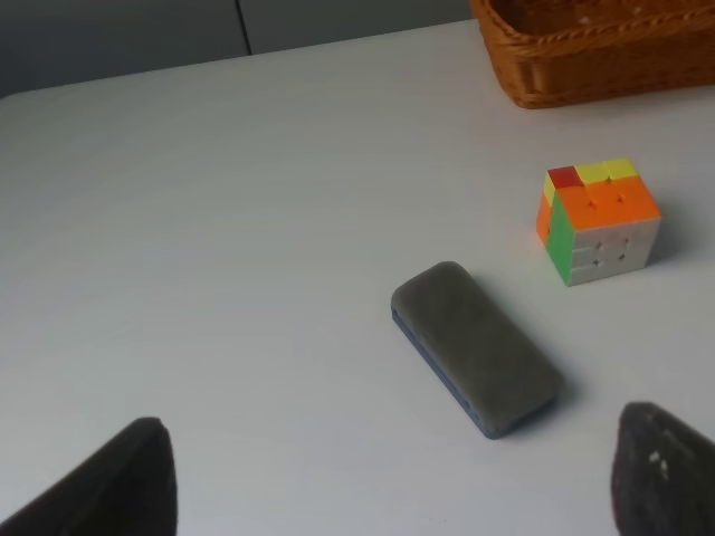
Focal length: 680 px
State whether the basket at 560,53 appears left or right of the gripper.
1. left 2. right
2. right

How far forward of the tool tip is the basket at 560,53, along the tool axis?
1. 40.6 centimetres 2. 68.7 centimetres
1. 40.6 centimetres

